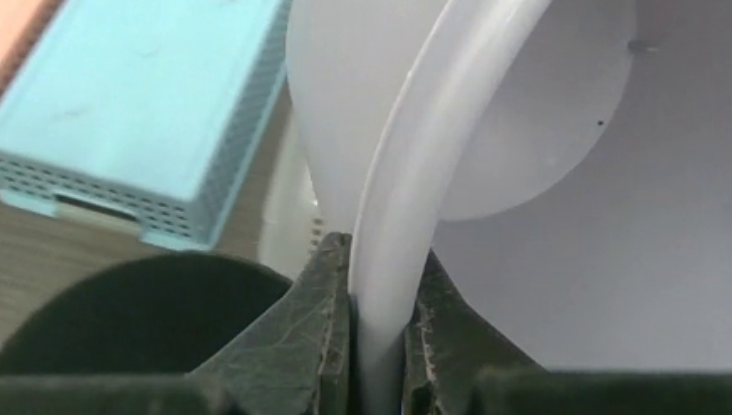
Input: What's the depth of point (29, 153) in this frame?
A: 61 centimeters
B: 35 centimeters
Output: A
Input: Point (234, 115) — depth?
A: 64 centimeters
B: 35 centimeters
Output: A
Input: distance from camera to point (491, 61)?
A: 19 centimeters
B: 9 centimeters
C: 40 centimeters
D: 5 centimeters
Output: B
